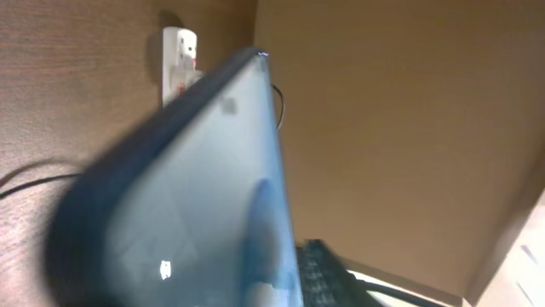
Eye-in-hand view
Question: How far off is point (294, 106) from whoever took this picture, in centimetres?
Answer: 79.7

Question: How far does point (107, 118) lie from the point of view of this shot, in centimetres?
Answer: 33.9

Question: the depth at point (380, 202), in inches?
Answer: 32.0

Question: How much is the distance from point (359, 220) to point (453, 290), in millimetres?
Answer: 356

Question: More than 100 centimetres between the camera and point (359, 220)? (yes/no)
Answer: no

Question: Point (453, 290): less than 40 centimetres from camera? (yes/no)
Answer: no

